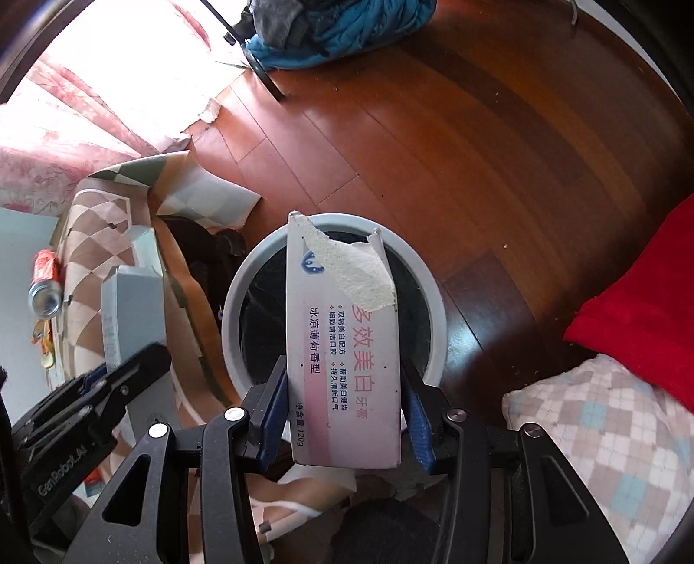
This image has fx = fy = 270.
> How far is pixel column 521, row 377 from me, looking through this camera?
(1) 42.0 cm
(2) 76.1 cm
(1)
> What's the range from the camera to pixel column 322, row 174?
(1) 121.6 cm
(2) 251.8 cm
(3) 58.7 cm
(3)
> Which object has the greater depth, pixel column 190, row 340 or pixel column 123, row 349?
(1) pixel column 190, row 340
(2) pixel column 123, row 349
(1)
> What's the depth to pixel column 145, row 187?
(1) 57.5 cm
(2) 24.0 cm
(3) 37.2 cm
(3)
